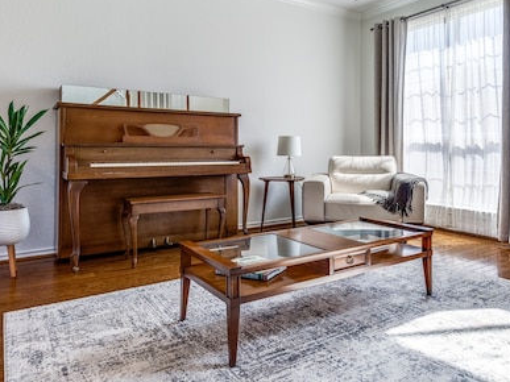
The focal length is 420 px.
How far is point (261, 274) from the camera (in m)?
1.944
